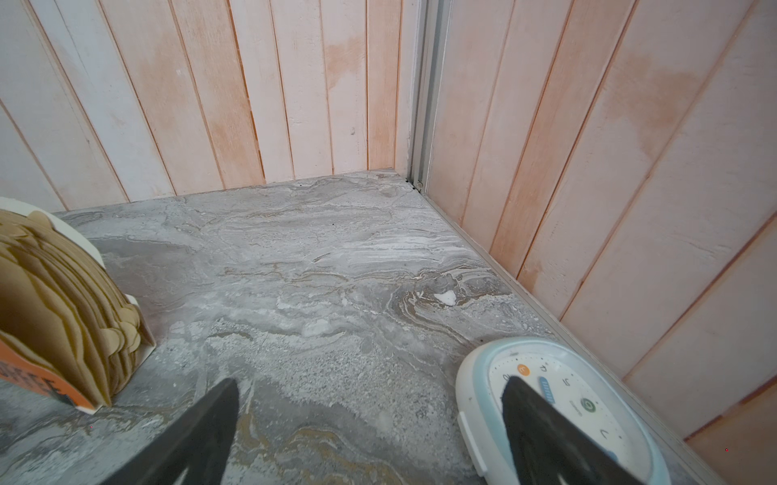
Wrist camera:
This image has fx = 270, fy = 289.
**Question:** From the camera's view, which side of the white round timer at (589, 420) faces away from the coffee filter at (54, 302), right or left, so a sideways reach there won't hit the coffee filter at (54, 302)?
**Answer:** right

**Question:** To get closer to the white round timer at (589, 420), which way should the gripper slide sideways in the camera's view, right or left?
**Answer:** right

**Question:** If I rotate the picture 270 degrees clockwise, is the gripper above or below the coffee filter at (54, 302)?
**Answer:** above

